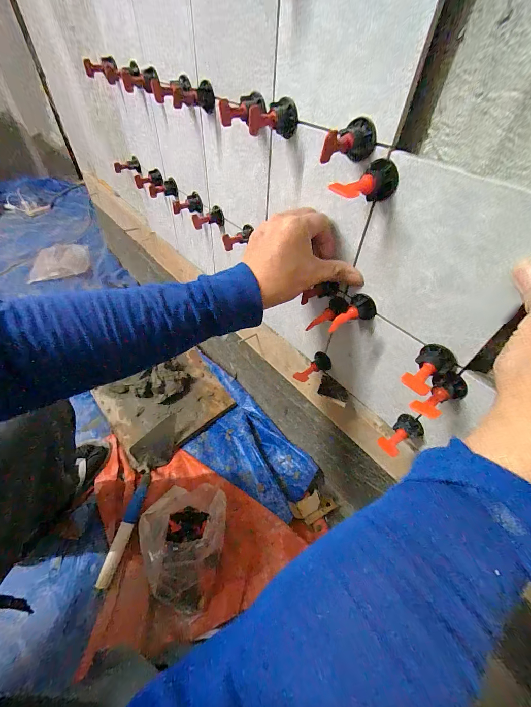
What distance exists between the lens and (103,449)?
28.82 inches

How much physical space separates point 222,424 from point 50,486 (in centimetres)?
41.9

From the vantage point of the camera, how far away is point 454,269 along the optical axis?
0.800 feet

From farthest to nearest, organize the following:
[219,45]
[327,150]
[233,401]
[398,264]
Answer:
1. [233,401]
2. [219,45]
3. [398,264]
4. [327,150]

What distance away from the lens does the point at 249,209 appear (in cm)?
42.4

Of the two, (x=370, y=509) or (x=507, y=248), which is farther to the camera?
(x=507, y=248)

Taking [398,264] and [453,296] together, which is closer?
[453,296]

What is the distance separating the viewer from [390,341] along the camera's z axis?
1.086 ft

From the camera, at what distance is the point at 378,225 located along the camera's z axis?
28.1 centimetres

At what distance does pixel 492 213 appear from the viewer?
20.8 cm

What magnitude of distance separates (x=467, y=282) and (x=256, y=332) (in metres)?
0.382

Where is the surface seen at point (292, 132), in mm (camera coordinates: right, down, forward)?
(28, -235, 300)

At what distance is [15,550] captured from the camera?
0.586 metres

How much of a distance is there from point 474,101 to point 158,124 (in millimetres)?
633

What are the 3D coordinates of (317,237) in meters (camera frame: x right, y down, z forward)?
(0.056, -0.126, 0.309)

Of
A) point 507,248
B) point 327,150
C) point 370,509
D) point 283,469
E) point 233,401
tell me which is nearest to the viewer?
point 370,509

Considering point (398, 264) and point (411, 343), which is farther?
point (411, 343)

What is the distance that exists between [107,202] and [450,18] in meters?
1.072

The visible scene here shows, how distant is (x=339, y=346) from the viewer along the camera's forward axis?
418 millimetres

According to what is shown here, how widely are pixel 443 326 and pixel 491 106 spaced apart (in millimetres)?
167

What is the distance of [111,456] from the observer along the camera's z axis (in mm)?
720

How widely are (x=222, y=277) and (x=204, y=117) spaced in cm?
27.3

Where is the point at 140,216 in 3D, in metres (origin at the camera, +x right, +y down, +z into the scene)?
(-0.367, -0.403, 0.835)
